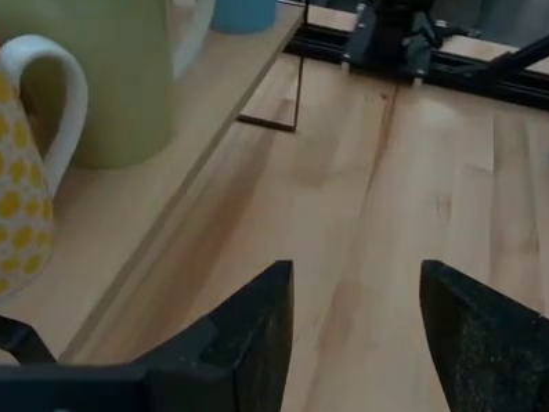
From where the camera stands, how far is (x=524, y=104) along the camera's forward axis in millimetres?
607

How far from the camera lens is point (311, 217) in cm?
45.5

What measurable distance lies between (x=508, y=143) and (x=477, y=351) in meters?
0.56

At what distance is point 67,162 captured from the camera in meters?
0.23

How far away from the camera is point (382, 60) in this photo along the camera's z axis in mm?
634

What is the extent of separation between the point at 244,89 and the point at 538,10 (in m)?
3.37

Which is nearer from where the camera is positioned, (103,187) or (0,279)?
(0,279)

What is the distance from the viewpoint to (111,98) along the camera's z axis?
241 mm

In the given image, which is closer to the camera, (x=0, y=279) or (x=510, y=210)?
(x=0, y=279)

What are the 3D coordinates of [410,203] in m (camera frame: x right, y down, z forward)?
(0.147, -0.002, 0.471)

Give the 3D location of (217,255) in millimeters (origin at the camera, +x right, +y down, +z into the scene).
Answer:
(-51, 45, 422)

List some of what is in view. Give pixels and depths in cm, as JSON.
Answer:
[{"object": "pale green mug", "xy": [85, 49], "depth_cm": 21.6}]

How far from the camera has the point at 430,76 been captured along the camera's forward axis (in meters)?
0.63

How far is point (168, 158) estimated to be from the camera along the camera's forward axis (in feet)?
0.95

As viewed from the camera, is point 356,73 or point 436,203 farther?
point 356,73

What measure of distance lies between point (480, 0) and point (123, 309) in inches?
132.81

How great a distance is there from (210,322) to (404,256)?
0.38 m

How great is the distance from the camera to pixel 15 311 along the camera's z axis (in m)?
0.21
